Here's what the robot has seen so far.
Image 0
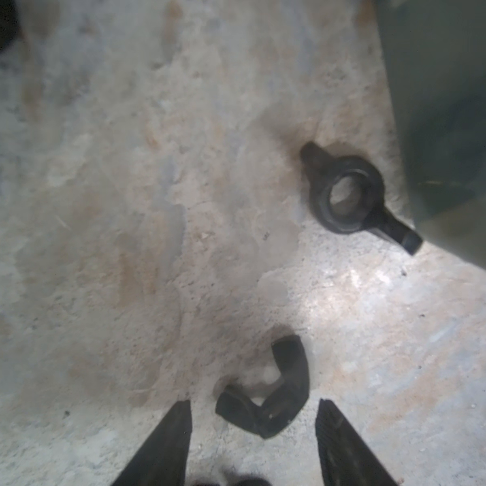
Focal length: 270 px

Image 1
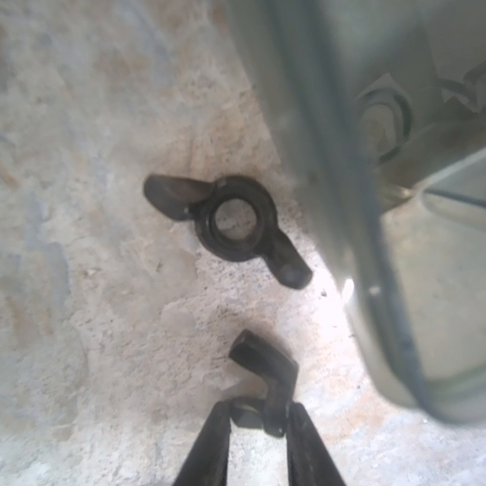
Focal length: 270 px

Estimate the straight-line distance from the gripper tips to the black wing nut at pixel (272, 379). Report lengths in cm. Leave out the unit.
1.7

